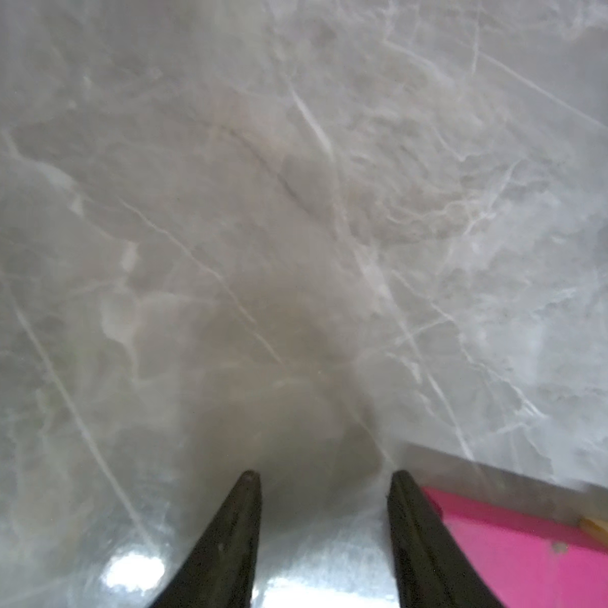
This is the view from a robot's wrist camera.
Prompt: Find: distance between gripper tips and the pink block. Answer in centimetres. Roughly is fine. Leave out the unit.
Response: 7

